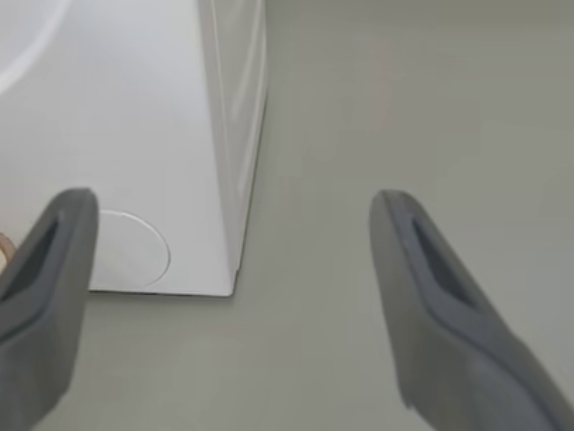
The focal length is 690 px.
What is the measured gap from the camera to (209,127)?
0.521 m

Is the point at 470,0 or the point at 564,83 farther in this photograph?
the point at 470,0

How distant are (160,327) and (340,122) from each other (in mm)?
378

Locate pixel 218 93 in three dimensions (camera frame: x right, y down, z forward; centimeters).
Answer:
(-5.3, -9.3, 52.9)

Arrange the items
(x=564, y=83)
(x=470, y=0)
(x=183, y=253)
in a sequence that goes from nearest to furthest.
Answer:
(x=183, y=253) < (x=564, y=83) < (x=470, y=0)

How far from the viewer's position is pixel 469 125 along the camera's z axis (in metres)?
0.887

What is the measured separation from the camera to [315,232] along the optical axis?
0.747 metres

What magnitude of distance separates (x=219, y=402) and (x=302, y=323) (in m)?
0.106

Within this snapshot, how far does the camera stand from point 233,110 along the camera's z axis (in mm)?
614

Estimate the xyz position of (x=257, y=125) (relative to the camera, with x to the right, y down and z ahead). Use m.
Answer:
(-0.035, -0.105, 0.819)

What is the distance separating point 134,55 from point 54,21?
62mm

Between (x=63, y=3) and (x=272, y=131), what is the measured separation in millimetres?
454

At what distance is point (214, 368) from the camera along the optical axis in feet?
2.041

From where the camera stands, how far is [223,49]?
1.808 ft

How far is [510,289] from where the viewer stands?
68.1 centimetres

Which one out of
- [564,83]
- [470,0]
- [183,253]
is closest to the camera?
[183,253]

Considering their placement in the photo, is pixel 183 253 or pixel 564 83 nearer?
pixel 183 253

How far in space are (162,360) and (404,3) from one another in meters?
0.783

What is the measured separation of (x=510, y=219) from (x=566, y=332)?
0.143m

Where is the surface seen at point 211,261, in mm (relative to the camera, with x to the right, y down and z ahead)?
(-67, 40, 620)

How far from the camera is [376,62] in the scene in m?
1.017

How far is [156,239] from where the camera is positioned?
23.81 inches
